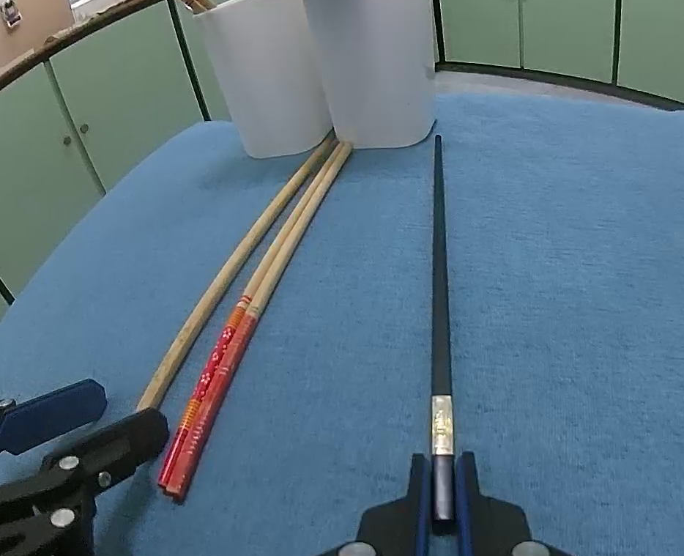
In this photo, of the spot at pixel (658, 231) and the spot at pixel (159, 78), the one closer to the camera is the spot at pixel (658, 231).
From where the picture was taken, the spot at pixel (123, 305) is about 234 millimetres away.
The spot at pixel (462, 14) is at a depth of 1925 millimetres.
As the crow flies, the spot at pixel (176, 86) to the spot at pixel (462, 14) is 1423 millimetres.
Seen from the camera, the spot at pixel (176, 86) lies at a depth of 1317 millimetres.
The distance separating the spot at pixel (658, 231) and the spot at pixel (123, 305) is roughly 281 millimetres.
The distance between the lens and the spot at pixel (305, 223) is 234 millimetres.
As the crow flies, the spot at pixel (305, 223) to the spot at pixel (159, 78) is 1342 millimetres.
